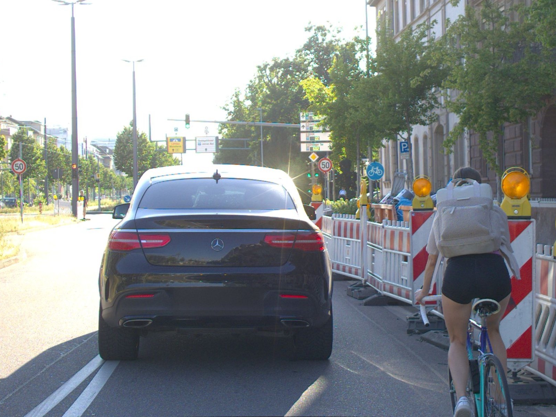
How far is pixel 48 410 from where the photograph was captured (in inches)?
322

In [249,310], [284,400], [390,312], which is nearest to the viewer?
[284,400]

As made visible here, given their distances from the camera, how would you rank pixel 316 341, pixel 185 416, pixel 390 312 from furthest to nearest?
pixel 390 312 > pixel 316 341 > pixel 185 416

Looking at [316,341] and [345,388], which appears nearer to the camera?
[345,388]

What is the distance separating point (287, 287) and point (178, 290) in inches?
33.2

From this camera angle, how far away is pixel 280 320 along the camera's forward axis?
30.5ft

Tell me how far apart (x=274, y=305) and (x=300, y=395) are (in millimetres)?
797

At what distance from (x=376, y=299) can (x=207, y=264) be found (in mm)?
6997

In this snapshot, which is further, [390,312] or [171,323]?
[390,312]

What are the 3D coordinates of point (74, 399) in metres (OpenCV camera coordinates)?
(-1.48, 1.38, 8.67)

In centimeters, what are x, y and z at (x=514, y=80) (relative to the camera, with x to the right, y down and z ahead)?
(488, -262, 2462)

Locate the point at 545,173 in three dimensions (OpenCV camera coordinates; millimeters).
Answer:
(7935, -1036, 35404)

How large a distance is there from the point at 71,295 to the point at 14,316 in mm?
2740

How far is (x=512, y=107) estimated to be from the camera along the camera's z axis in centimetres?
2467

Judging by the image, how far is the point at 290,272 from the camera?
30.6 ft

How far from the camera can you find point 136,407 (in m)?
8.27

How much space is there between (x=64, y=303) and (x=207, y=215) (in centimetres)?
700

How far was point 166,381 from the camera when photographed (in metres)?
9.42

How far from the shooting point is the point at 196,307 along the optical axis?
933 centimetres

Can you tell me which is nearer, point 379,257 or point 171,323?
point 171,323

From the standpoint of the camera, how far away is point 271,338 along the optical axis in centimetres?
1021

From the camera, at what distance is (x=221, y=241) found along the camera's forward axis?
9280 millimetres

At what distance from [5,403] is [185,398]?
4.35ft
